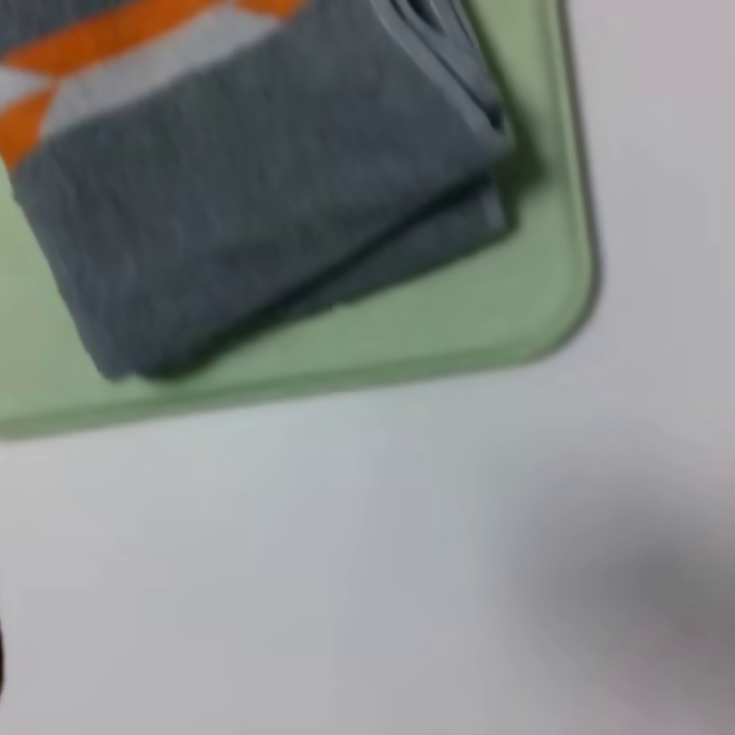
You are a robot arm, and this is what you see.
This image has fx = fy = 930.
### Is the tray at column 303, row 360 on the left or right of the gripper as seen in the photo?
Left!

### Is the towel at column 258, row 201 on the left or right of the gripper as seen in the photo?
Left!

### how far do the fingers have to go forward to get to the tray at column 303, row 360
About 22.8 cm along the axis.

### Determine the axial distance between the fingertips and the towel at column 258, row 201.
The towel at column 258, row 201: 20.8 cm.

